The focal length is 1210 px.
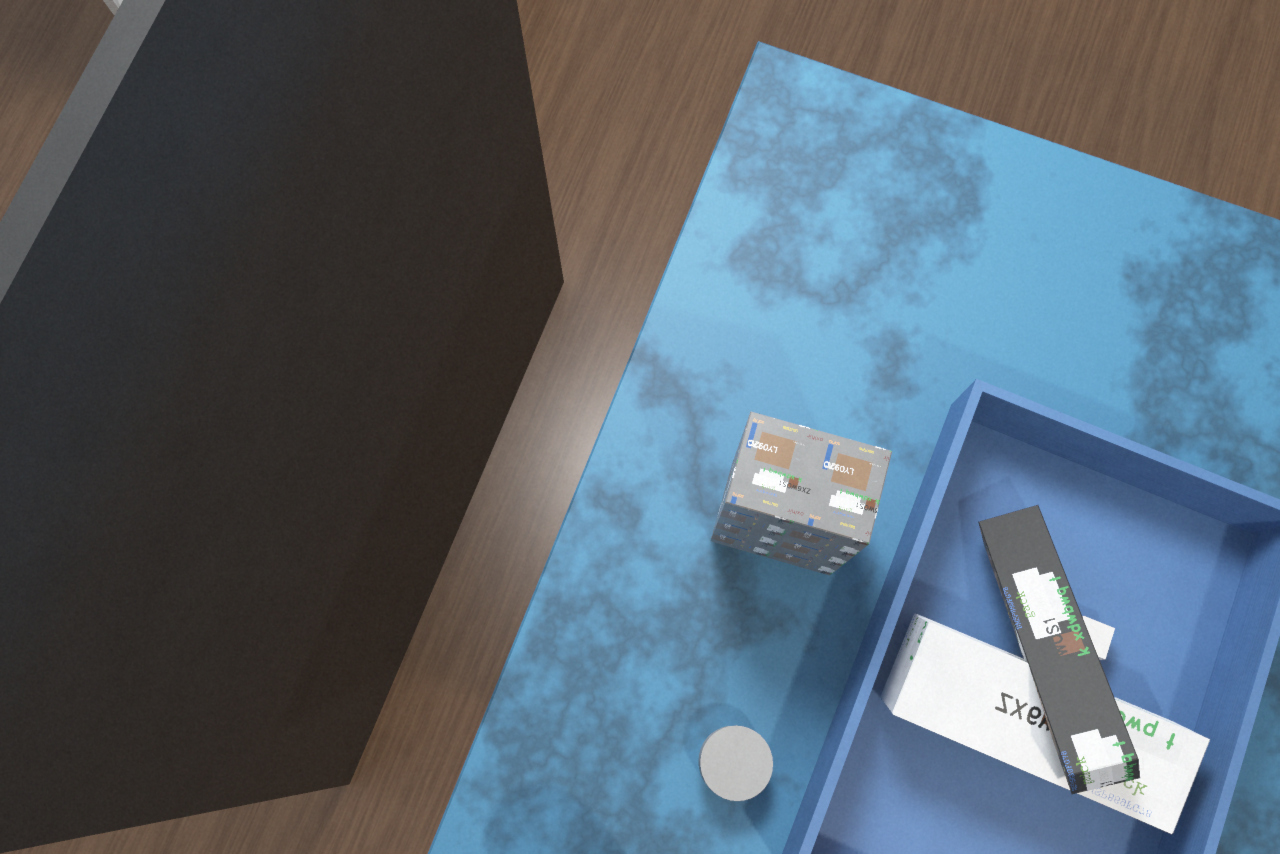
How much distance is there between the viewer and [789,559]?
3.022 ft

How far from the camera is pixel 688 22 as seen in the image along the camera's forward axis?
78.91 inches

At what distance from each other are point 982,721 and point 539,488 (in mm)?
1055

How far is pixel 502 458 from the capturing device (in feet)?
5.989

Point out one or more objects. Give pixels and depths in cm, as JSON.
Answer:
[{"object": "box", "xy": [800, 495], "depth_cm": 78.4}]

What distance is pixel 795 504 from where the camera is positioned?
2.568ft

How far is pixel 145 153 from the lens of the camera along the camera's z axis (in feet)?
2.122

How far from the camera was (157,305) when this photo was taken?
0.717 metres

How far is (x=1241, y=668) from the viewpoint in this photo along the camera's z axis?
87.4 centimetres

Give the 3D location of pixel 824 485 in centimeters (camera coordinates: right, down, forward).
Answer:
(12.0, 3.8, 78.6)

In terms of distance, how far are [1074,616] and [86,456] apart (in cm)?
65.3

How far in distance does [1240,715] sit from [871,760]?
25.9 cm

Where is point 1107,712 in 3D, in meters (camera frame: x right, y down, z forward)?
(0.310, 0.189, 0.802)

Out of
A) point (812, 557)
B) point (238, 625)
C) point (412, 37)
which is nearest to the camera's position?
point (812, 557)

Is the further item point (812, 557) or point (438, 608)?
point (438, 608)

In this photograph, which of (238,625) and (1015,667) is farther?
(238,625)

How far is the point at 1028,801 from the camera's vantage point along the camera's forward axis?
0.896 metres

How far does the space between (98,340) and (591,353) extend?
1220mm
